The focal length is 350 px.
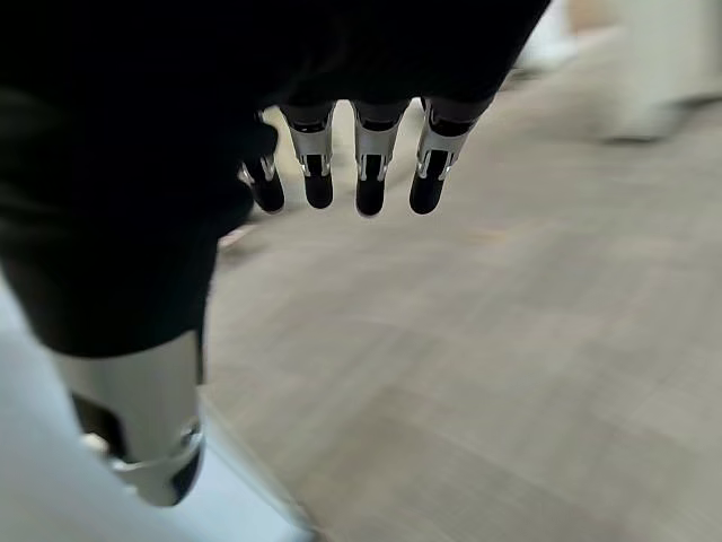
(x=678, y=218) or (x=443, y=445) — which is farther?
(x=678, y=218)

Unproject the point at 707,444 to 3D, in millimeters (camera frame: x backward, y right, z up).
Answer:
(-564, 594, -258)

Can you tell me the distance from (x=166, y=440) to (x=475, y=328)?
1068mm

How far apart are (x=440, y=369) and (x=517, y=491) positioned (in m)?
0.36

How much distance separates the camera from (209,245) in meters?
0.06

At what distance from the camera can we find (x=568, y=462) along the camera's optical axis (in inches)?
25.37

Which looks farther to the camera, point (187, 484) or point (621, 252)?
point (621, 252)

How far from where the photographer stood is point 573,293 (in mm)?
975

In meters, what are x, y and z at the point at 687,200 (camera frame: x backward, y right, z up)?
(-1.058, 1.035, 0.257)

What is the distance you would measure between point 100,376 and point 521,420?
85.1cm

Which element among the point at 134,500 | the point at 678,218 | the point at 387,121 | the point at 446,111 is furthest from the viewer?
the point at 678,218

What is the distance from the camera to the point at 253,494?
66.1 centimetres

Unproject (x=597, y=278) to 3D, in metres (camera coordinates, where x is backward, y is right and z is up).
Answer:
(-0.978, 0.698, 0.021)

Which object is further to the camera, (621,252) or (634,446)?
(621,252)

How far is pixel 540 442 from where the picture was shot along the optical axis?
2.284ft

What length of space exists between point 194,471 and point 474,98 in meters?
0.11

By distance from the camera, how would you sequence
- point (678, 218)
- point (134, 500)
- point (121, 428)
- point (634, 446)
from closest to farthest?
1. point (121, 428)
2. point (134, 500)
3. point (634, 446)
4. point (678, 218)

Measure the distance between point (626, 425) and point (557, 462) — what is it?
143 millimetres

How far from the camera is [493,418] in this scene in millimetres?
782

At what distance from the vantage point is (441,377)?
3.110ft

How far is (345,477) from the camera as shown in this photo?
0.84 m

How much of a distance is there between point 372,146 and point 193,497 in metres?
0.65

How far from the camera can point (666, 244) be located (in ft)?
3.14
